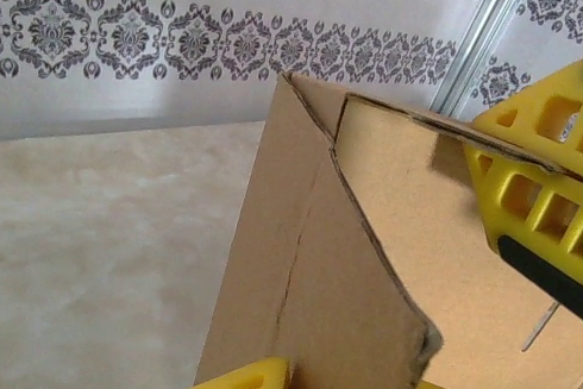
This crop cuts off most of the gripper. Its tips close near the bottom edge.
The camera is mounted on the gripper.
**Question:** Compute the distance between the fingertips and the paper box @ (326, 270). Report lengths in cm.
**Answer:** about 2.6 centimeters

